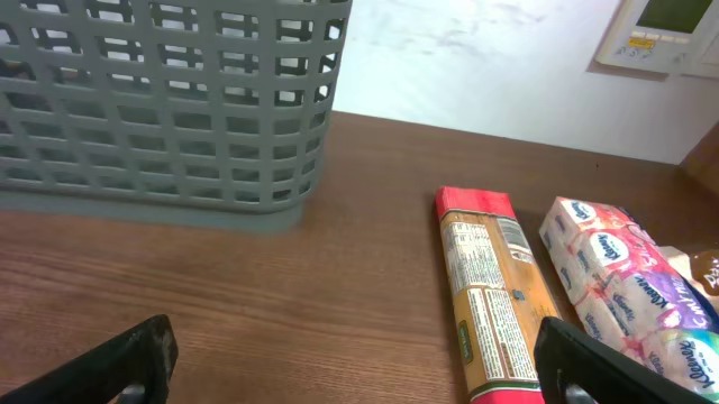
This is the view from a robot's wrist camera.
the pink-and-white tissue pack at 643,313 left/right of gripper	Right.
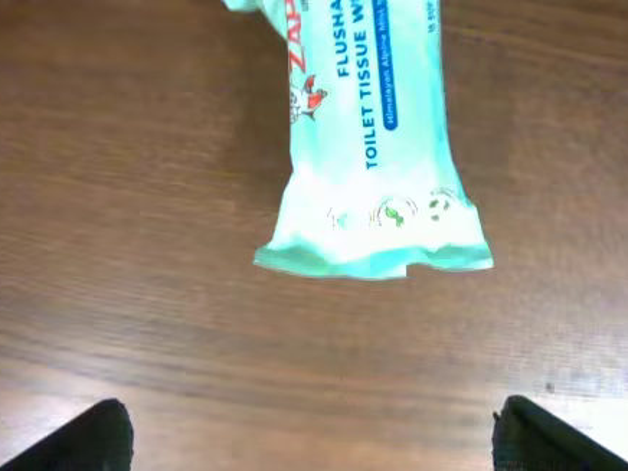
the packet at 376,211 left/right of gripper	Right.
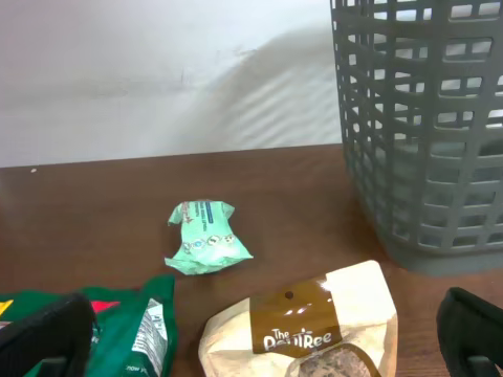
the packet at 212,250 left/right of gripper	Left.
